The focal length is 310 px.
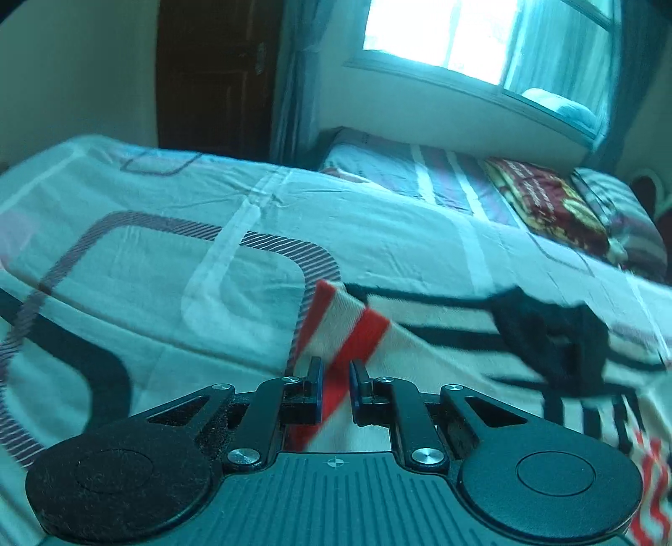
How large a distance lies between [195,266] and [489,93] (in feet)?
5.931

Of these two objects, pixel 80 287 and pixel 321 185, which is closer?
pixel 80 287

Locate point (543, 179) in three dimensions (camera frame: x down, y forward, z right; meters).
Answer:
(-0.534, 1.174, 0.962)

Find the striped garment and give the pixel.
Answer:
(420,331)

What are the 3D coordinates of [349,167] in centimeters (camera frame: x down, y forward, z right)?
(-46.7, 110.8, 4.1)

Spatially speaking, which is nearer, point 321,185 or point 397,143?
point 321,185

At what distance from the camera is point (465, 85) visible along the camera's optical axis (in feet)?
4.333

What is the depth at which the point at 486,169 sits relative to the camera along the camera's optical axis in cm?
143.3

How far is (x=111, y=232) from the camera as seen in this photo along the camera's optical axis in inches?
8.68

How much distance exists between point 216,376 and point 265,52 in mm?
1748

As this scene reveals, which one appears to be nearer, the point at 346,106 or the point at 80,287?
the point at 80,287

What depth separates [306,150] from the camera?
1.505 meters

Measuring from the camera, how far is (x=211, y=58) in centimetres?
128.4

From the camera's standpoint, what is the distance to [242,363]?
0.586ft

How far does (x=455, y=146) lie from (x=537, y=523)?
5.972 feet

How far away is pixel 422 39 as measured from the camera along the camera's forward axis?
51.21 inches

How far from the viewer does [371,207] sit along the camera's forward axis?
0.311 m

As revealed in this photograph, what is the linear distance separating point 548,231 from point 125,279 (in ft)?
4.322
